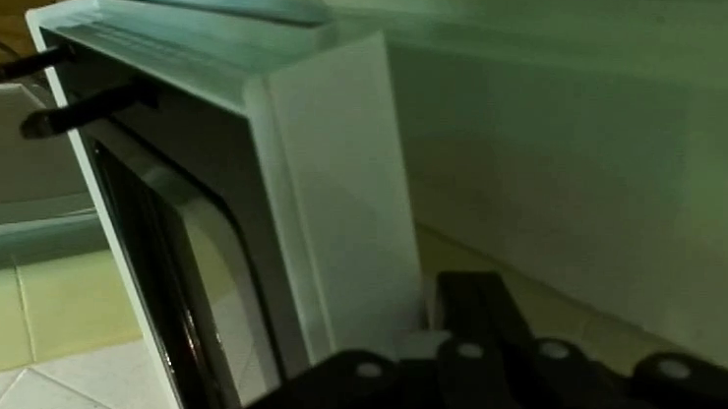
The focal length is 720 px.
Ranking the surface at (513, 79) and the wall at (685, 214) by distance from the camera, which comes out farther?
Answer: the surface at (513, 79)
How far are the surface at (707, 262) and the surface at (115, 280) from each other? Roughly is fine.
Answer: around 11 in
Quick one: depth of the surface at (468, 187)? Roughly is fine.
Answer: around 14 in
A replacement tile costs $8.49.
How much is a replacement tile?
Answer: A replacement tile costs $8.49.
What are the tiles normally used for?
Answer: Covering floors and walls
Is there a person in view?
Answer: No, no person is visible.
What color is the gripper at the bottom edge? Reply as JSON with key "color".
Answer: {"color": "black"}
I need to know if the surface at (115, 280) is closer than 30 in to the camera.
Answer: yes
